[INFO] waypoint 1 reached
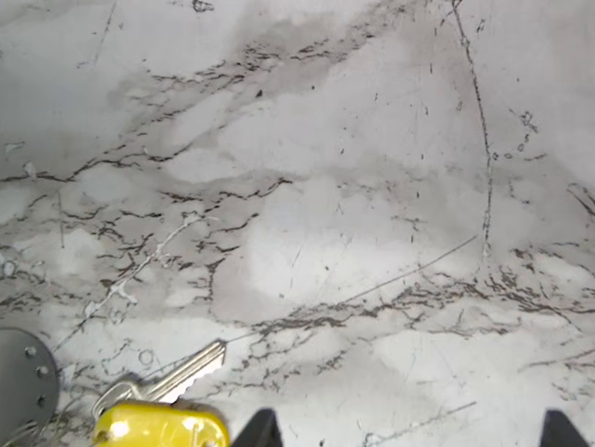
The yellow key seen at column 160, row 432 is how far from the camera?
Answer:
20.8 centimetres
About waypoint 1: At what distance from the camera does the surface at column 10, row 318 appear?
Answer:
22.8 centimetres
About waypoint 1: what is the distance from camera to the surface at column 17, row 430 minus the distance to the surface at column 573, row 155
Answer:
6.3 centimetres
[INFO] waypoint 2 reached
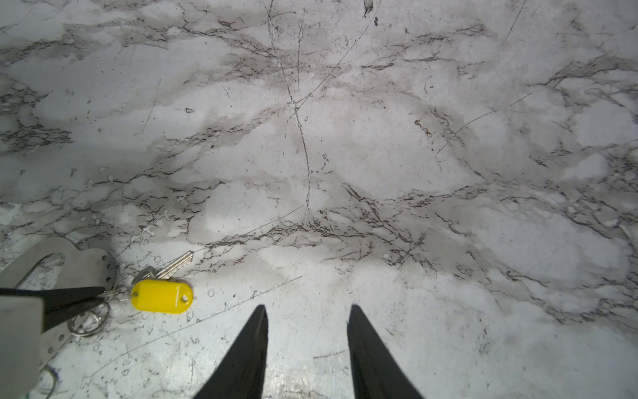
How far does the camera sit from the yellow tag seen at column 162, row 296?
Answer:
17.8 centimetres
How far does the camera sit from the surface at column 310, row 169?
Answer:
19.6 centimetres
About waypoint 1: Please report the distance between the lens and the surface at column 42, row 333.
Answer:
22.4 centimetres
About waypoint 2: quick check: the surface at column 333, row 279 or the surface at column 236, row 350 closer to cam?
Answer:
The surface at column 236, row 350
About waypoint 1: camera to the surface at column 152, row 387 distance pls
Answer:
21.1 centimetres
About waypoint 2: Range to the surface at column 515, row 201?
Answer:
18.6 centimetres
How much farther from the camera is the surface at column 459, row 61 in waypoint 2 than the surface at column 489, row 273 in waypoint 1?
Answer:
3.5 centimetres
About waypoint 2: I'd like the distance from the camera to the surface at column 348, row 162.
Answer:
19.6 centimetres
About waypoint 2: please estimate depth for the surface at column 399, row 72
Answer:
20.9 centimetres
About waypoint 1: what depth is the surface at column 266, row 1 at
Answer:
19.7 centimetres
